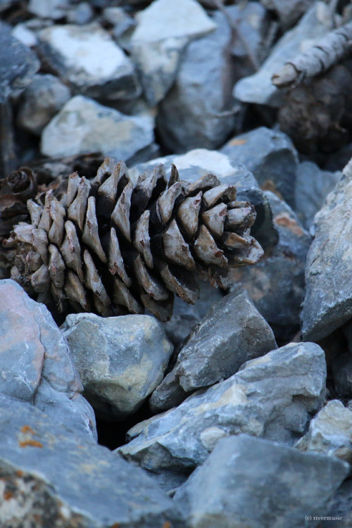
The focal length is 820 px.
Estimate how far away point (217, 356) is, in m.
0.280
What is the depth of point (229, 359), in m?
0.282
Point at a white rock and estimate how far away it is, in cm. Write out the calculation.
Pixel: (95, 131)
Opposite edges: (44, 129), (153, 134)
Size in the image = √((153 - 44)² + (134 - 129)²) = 109 px
Actual size ≈ 5.4 cm
Distance = focal length × actual size / size in the image = 820 × 5.4 / 109 = 40.6 cm
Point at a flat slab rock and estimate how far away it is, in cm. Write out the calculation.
Pixel: (234, 410)
Opposite edges: (129, 459), (325, 368)
Size in the image = √((325 - 129)² + (459 - 368)²) = 216 px
Actual size ≈ 6.9 cm
Distance = focal length × actual size / size in the image = 820 × 6.9 / 216 = 26.2 cm
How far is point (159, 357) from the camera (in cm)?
29.3
